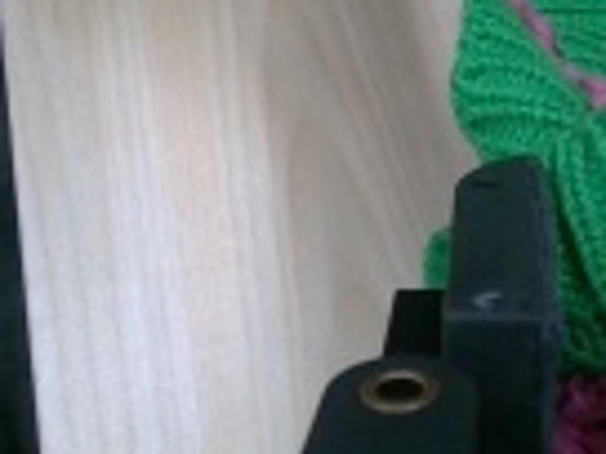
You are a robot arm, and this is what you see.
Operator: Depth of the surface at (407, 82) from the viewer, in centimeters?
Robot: 23.7 cm
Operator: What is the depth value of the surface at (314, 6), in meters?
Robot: 0.251 m
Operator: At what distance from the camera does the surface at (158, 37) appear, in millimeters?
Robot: 255 mm
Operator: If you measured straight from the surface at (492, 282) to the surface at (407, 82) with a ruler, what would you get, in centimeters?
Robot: 16.6 cm
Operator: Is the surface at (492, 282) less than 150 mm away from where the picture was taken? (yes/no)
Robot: yes
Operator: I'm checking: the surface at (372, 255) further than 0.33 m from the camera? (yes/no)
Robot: no
